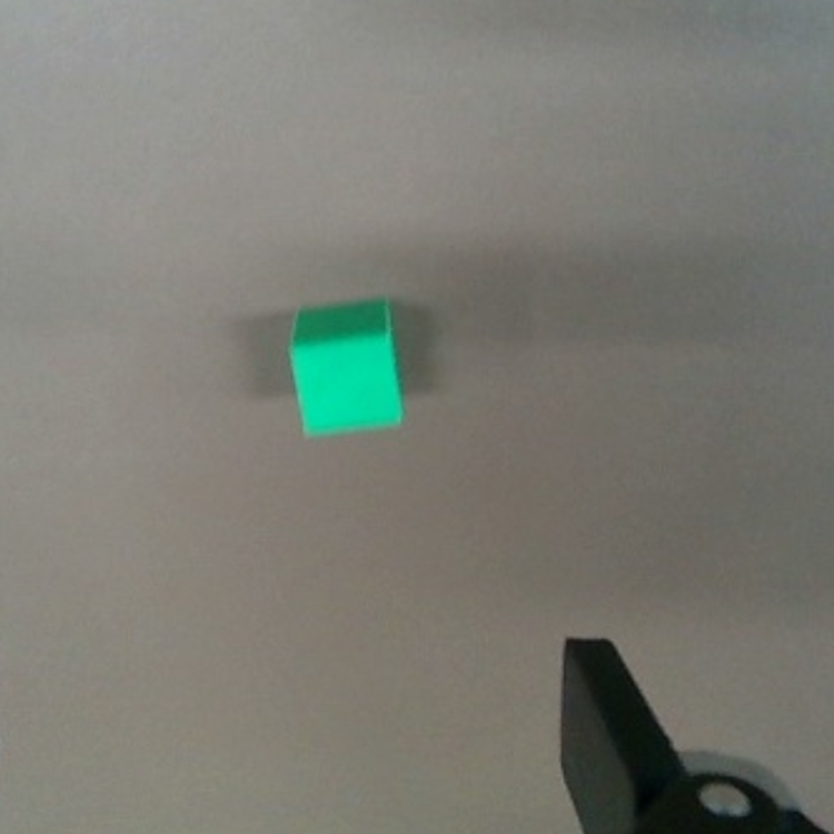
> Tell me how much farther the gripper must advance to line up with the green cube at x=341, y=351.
6.2 inches ahead.
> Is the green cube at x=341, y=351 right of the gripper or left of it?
Right, that's it.
